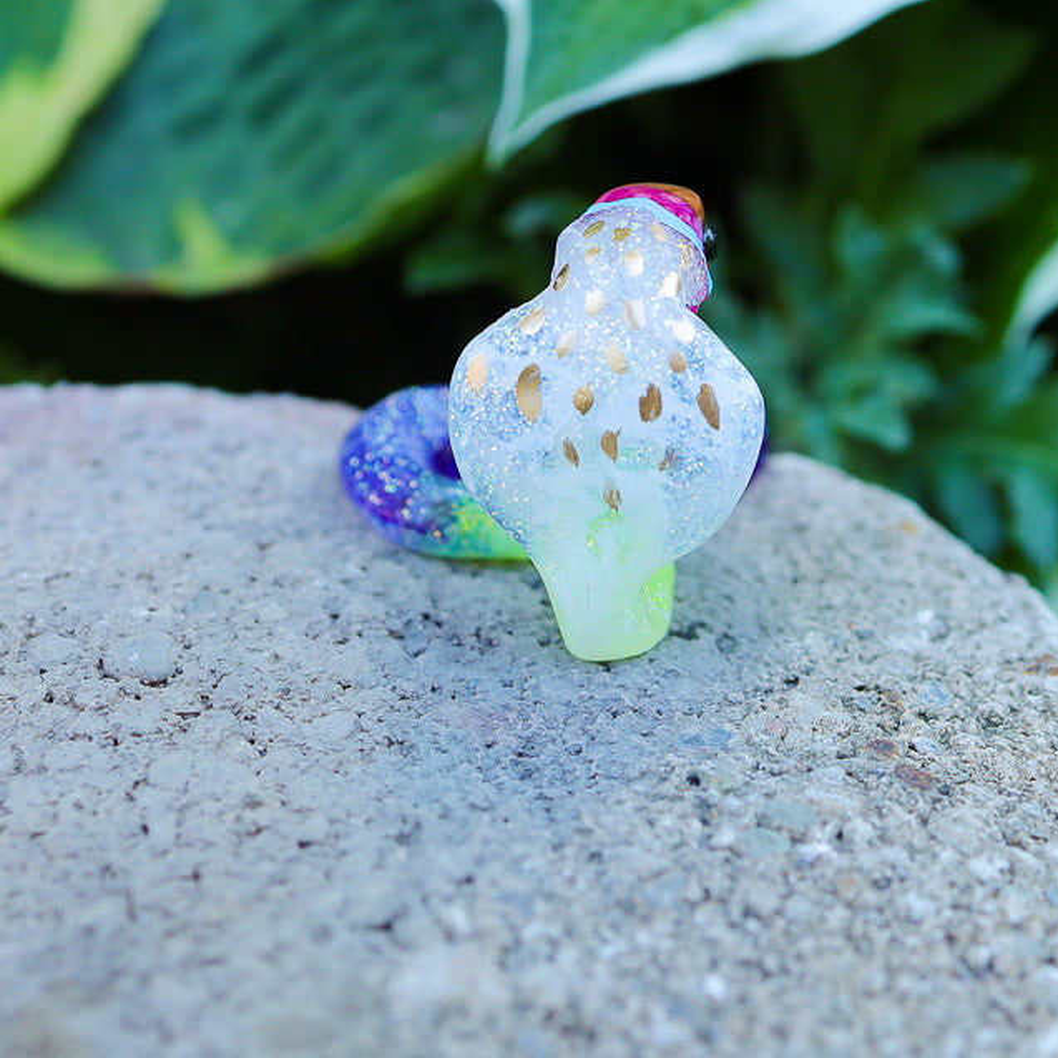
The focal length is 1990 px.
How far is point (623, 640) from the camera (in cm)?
16.2
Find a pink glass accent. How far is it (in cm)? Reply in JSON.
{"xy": [661, 201], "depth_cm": 16.2}
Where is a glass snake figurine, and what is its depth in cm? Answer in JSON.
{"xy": [580, 427], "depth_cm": 15.4}
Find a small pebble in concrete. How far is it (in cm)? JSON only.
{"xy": [142, 656], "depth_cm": 16.0}
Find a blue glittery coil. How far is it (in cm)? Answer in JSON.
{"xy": [417, 480], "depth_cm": 17.5}
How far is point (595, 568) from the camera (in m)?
0.159
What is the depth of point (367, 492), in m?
0.177
